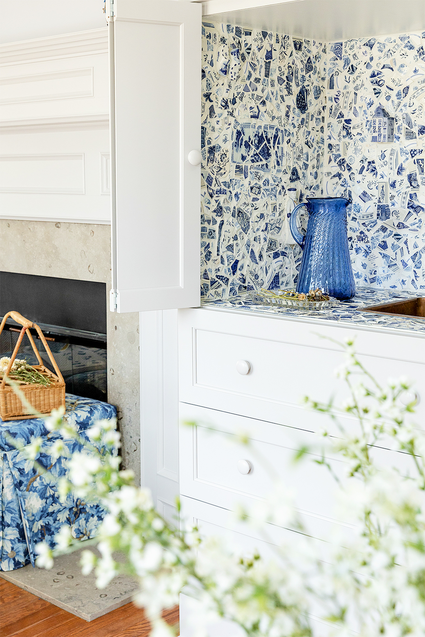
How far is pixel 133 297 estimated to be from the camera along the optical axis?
5.09 ft

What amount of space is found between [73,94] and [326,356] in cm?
175

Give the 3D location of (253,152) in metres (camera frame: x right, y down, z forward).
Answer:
(0.11, -0.44, 1.77)

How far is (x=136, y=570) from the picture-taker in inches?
13.8

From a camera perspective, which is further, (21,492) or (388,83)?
(21,492)

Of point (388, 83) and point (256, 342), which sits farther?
point (388, 83)

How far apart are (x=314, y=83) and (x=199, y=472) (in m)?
1.16

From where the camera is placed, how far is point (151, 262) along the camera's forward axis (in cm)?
158

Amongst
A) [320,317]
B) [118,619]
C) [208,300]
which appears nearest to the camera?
[320,317]

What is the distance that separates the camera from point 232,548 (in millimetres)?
350

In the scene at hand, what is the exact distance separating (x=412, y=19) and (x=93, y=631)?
6.39ft

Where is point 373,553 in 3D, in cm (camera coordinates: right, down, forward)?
(9, 14, 39)

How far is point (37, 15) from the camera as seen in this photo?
2762 mm

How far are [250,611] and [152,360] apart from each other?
2320 millimetres

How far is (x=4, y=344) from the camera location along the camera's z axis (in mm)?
3340

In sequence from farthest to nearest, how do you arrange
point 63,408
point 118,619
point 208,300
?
1. point 63,408
2. point 118,619
3. point 208,300

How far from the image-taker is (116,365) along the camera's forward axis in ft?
9.20

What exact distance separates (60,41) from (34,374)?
1328 millimetres

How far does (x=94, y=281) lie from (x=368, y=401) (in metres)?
1.81

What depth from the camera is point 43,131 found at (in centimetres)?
292

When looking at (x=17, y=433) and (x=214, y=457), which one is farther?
(x=17, y=433)

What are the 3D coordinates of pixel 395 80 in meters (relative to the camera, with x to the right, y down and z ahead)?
(0.50, -0.65, 1.81)

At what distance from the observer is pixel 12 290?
3.31m
